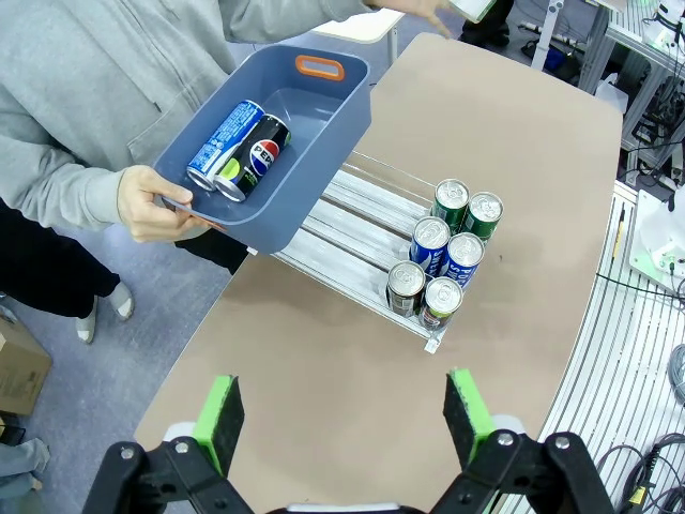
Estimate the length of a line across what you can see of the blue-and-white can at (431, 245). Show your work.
Physical size: about 5.0 cm
Edge pixels: (412, 239), (445, 250)
Size in the image = sqrt((445 - 412)^2 + (250 - 239)^2) = 35 px
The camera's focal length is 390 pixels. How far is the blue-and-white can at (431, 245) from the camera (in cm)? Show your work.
Distance = focal length * physical size / size in the image = 390 * 5.0 / 35 = 55.7 cm
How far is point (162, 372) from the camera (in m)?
1.507
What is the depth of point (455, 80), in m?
0.834
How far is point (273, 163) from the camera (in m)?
0.513
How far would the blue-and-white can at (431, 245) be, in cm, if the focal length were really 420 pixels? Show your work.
Distance = focal length * physical size / size in the image = 420 * 5.0 / 35 = 60.0 cm
